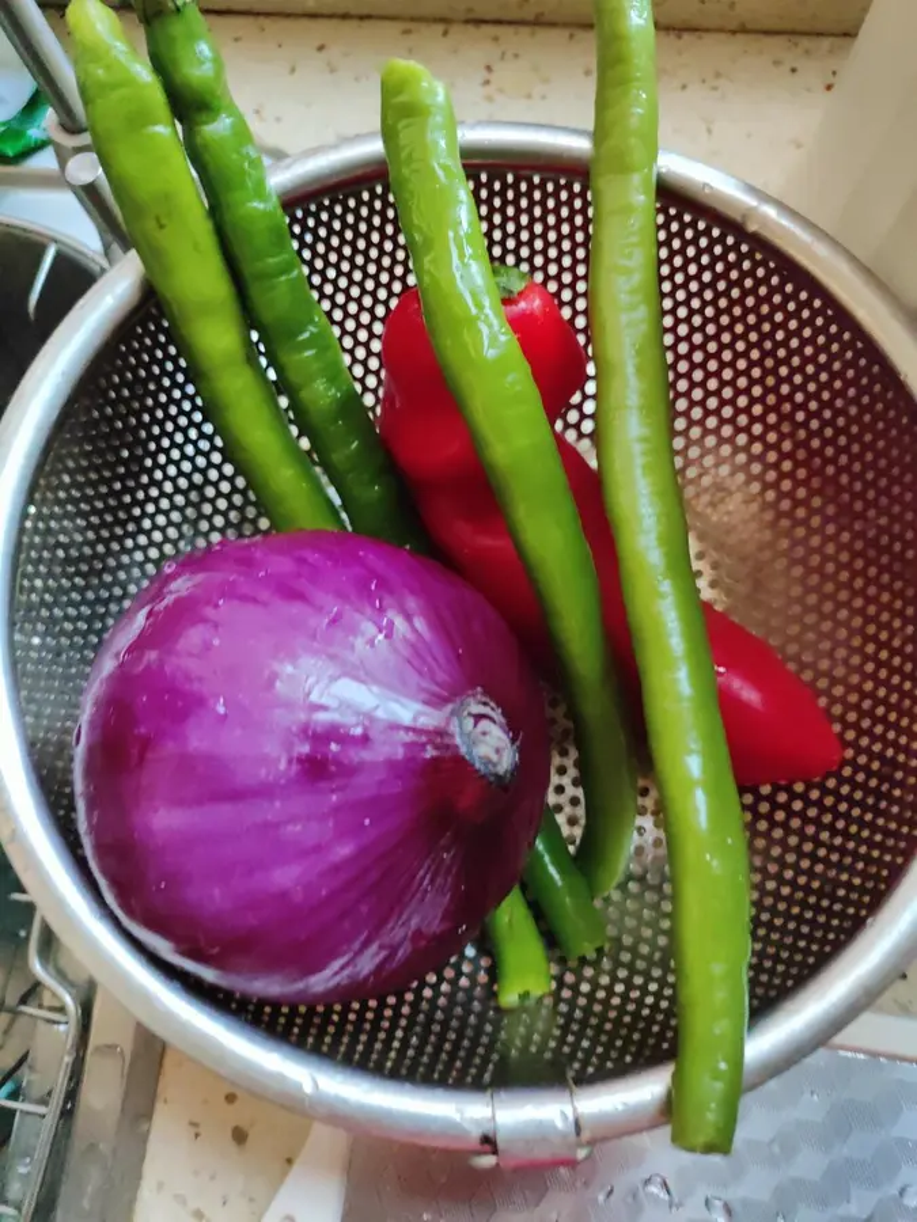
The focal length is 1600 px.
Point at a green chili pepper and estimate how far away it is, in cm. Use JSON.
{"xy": [511, 440], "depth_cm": 32.2}
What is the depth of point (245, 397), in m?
0.336
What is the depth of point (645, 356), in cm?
32.7
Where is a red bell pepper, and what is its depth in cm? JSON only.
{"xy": [497, 568], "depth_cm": 35.8}
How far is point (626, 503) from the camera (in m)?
0.325
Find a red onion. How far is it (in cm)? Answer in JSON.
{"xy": [307, 765], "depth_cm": 27.8}
